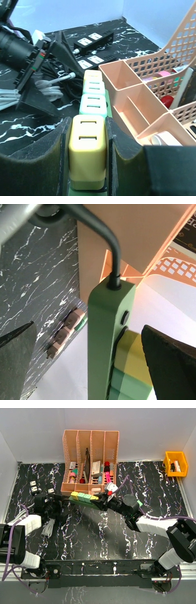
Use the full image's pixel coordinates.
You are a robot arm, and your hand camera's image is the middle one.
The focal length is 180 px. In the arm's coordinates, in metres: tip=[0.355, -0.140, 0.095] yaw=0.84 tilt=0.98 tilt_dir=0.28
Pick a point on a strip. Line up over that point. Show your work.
Strip: at (106, 338)
Where the gripper would land: (19, 270)
Offset right in the picture ≈ 0.002 m
Offset up in the picture ≈ -0.017 m
Picture right, in the arm's axes = (cos(yaw), sin(yaw)) = (cos(0.84), sin(0.84)) = (0.667, 0.745)
Picture up, in the arm's axes = (-sin(yaw), cos(yaw)) = (-0.745, 0.667)
Move = offset right * picture right + offset up * picture up = 0.002 * (0.667, 0.745) + (-0.017) * (-0.745, 0.667) = (0.014, -0.010) m
New position = tip + move = (0.355, -0.140) + (0.014, -0.010) = (0.369, -0.150) m
Distance to move = sqrt(0.014^2 + (-0.010)^2) = 0.017 m
Lined up before moving (within 0.02 m)? 0.017 < 0.02, so yes
